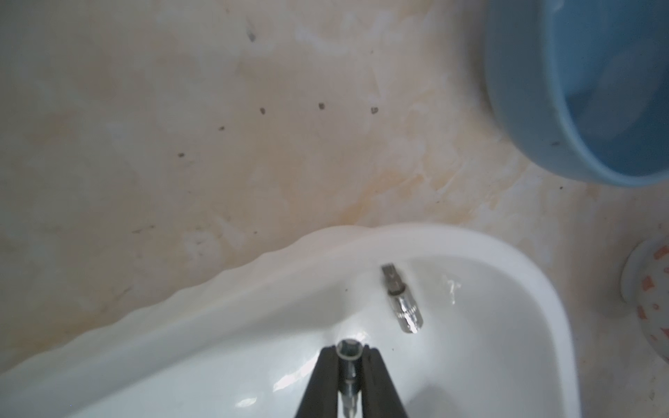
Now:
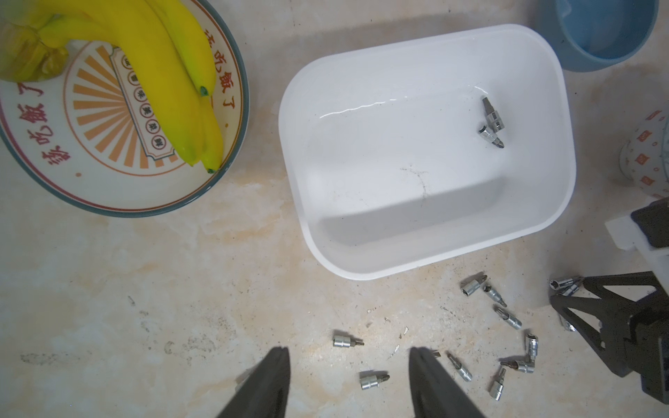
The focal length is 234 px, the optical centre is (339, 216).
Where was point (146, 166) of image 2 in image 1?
out of view
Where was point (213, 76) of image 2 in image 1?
out of view
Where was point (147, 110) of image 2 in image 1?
out of view
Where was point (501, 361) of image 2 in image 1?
out of view
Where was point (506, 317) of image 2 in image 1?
out of view
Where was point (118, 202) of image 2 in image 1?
out of view
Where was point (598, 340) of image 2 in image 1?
out of view
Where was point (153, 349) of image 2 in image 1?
out of view
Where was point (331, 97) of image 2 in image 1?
out of view
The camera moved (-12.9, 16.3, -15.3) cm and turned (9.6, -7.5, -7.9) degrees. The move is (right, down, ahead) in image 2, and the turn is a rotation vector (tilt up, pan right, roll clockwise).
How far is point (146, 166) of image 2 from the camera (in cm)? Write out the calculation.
In image 1: out of view, so can't triangulate
Depth ≈ 21.5 cm
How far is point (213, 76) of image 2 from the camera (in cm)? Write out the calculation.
In image 1: out of view, so can't triangulate
Depth ≈ 18.2 cm
